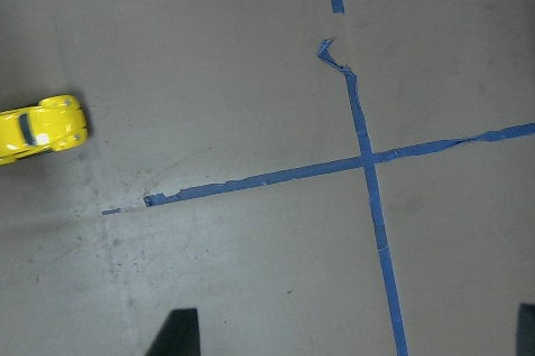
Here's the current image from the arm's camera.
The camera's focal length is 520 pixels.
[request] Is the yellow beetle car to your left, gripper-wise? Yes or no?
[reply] yes
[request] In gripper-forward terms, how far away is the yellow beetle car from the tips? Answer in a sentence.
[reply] Moving straight along its axis, the tool tip reaches the level of the yellow beetle car after 11.5 in.
